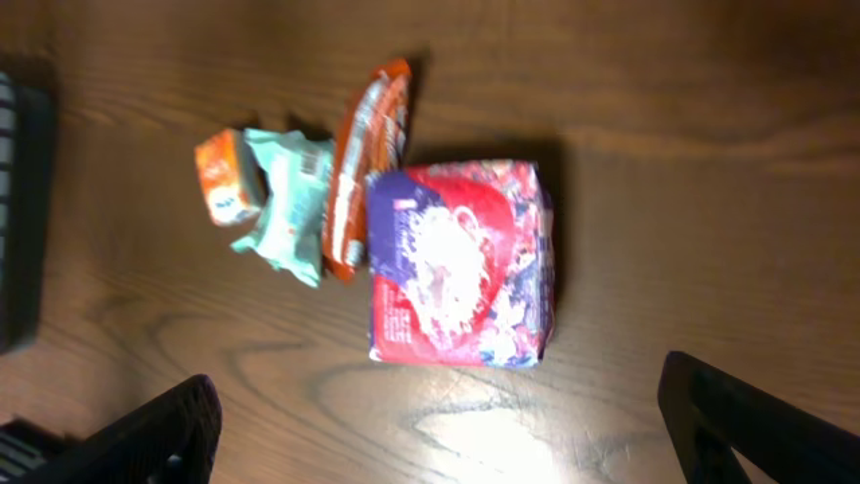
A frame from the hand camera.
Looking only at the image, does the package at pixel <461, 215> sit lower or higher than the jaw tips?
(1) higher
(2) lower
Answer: 1
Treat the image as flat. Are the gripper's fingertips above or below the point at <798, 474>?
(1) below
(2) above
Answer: 2
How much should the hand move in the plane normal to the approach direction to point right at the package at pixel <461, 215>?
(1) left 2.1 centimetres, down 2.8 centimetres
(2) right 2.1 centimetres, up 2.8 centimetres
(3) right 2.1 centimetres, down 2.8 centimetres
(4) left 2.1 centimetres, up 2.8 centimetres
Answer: 3
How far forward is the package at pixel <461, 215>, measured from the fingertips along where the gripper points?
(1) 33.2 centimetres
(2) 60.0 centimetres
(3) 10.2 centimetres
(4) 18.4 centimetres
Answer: 4
